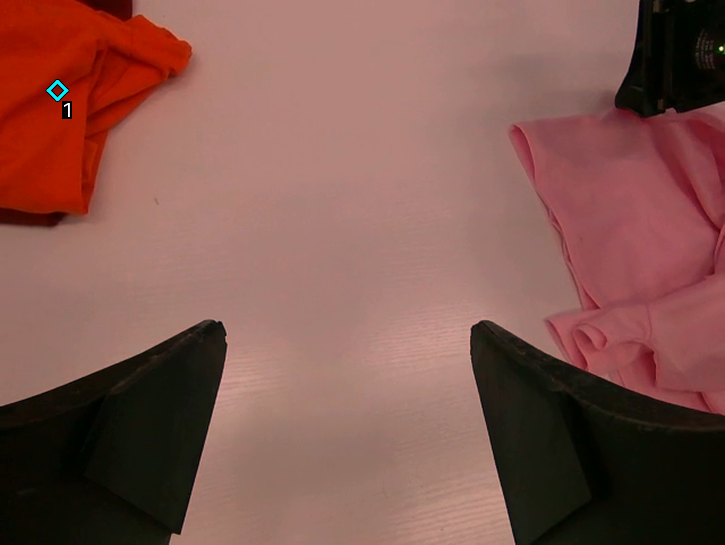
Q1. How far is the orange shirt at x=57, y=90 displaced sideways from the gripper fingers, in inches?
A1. Left 8.9 in.

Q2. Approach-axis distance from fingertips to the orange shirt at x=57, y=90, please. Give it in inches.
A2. 9.3 in.

